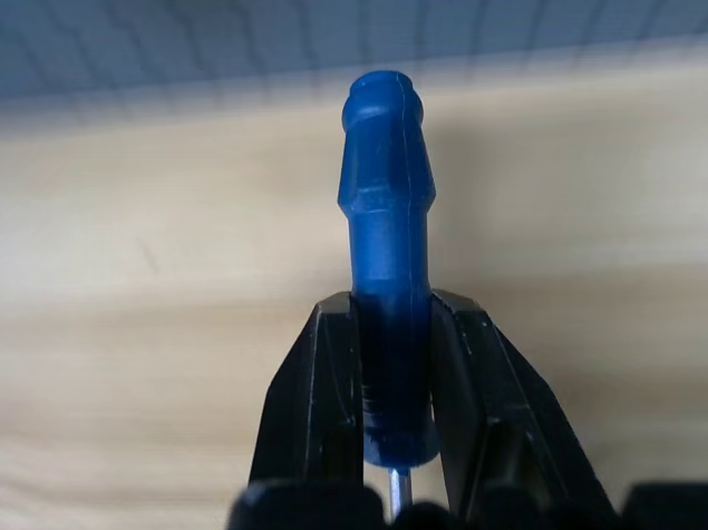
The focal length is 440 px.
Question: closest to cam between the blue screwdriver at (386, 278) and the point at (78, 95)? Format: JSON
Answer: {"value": "blue screwdriver at (386, 278)"}

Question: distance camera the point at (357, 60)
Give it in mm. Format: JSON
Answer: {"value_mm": 213}

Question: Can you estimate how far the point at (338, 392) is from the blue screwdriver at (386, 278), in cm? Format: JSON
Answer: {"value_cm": 3.2}

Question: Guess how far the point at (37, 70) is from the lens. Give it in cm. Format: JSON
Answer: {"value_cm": 22.4}

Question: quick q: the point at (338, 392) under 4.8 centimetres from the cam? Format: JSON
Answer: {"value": false}

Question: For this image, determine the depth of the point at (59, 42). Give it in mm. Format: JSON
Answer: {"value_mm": 208}

